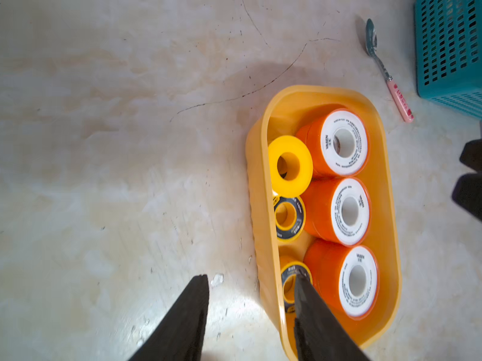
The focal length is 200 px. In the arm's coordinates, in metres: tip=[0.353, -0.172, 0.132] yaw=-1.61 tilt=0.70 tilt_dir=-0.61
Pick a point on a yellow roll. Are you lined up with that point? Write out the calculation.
Yellow roll: pixel (290, 165)
Going straight down, the gripper lands at: (197, 239)
Error right in the image ~ 0.087 m
Error up in the image ~ 0.071 m
Image right, in the arm's axes = (cos(yaw), sin(yaw)) = (cos(-1.61), sin(-1.61)) = (-0.039, -0.999)
Image up, in the arm's axes = (-sin(yaw), cos(yaw)) = (0.999, -0.039)
Move = error right * image right + error up * image up = 0.087 * (-0.039, -0.999) + 0.071 * (0.999, -0.039) = (0.068, -0.090) m
Target = tip + move = (0.353, -0.172) + (0.068, -0.090) = (0.421, -0.262) m
Distance to move = sqrt(0.068**2 + (-0.090)**2) = 0.113 m
Lined up (within 0.02 m)? 0.113 >= 0.02, so no
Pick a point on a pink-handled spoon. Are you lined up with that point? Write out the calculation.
Pink-handled spoon: pixel (388, 75)
Going straight down, the gripper lands at: (197, 239)
Error right in the image ~ 0.309 m
Error up in the image ~ 0.230 m
Image right, in the arm's axes = (cos(yaw), sin(yaw)) = (cos(-1.61), sin(-1.61)) = (-0.039, -0.999)
Image up, in the arm's axes = (-sin(yaw), cos(yaw)) = (0.999, -0.039)
Move = error right * image right + error up * image up = 0.309 * (-0.039, -0.999) + 0.230 * (0.999, -0.039) = (0.218, -0.318) m
Target = tip + move = (0.353, -0.172) + (0.218, -0.318) = (0.571, -0.490) m
Distance to move = sqrt(0.218**2 + (-0.318)**2) = 0.386 m
Lined up (within 0.02 m)? 0.386 >= 0.02, so no
